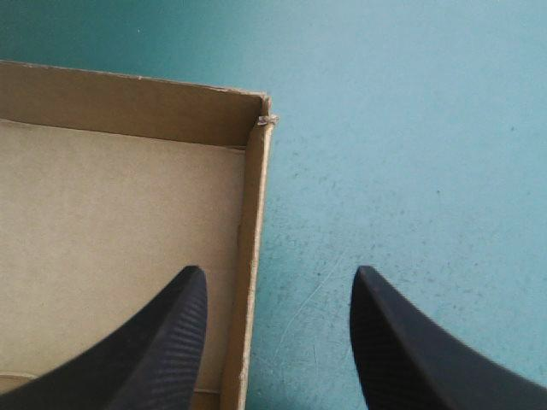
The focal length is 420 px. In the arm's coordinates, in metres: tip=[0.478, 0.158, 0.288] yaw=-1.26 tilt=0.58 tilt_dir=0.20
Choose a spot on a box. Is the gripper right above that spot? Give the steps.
Box: at (133, 175)
Where the gripper would land: (253, 283)
Error right in the image ≈ -0.092 m
Error up in the image ≈ 0.077 m
Image right, in the arm's axes = (cos(yaw), sin(yaw)) = (cos(-1.26), sin(-1.26)) = (0.306, -0.952)
Image up, in the arm's axes = (-sin(yaw), cos(yaw)) = (0.952, 0.306)
Move = error right × image right + error up × image up = -0.092 × (0.306, -0.952) + 0.077 × (0.952, 0.306) = (0.045, 0.111) m
New position = tip + move = (0.478, 0.158) + (0.045, 0.111) = (0.523, 0.269) m
Distance to move = √(0.045² + 0.111²) = 0.120 m
Lined up (within 0.02 m)? 0.120 ≥ 0.02, so no
